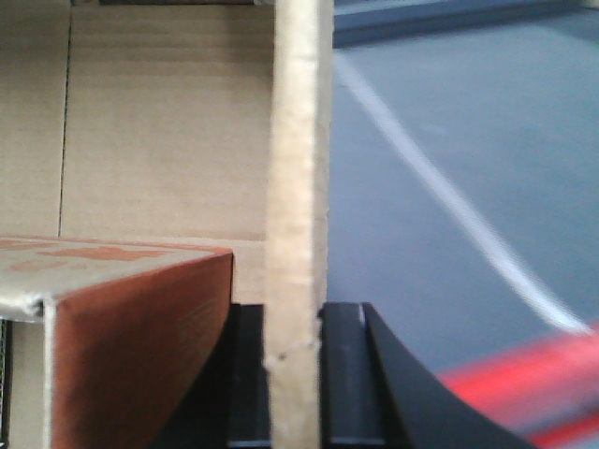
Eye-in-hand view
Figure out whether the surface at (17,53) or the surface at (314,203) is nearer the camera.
the surface at (314,203)

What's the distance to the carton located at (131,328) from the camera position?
4.7 inches

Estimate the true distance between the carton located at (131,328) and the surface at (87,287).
0.7 inches

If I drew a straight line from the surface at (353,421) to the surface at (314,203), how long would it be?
1.4 inches

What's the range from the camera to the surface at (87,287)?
4.3 inches

